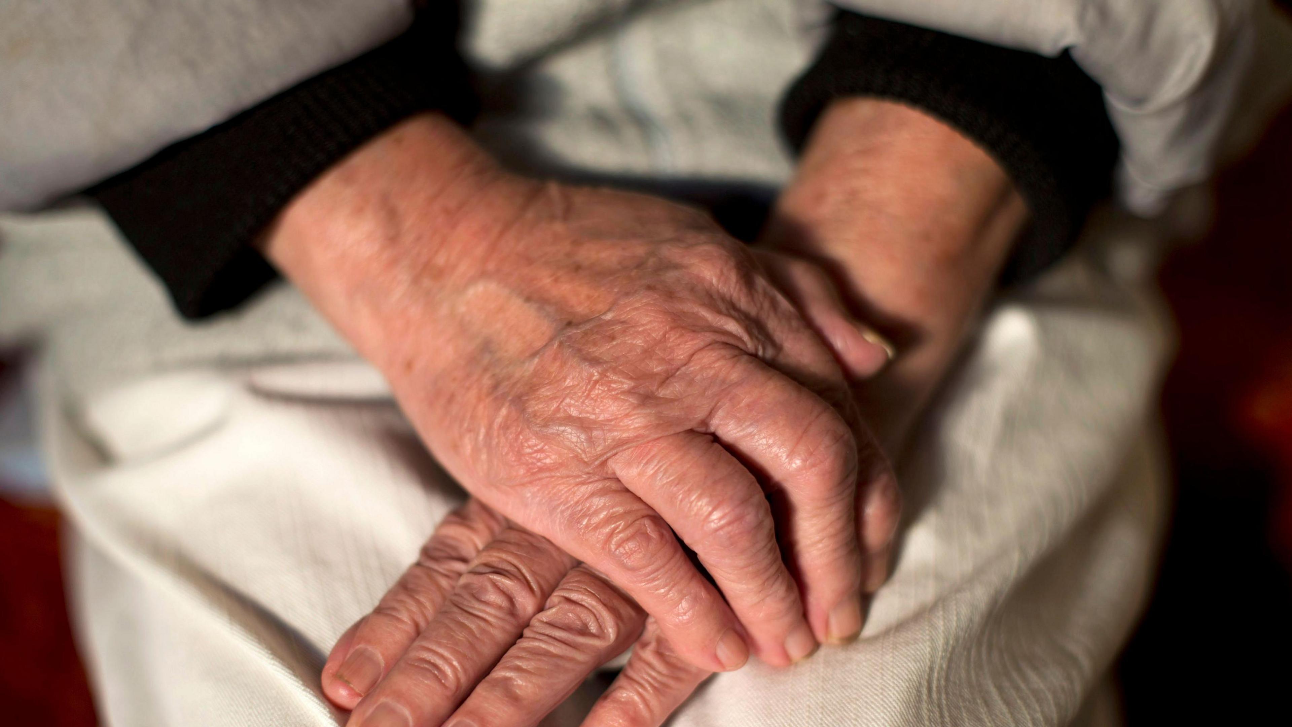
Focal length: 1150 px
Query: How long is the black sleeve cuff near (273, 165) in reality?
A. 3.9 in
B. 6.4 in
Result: A
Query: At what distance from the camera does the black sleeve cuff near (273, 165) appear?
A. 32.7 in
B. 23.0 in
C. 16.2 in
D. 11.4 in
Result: D
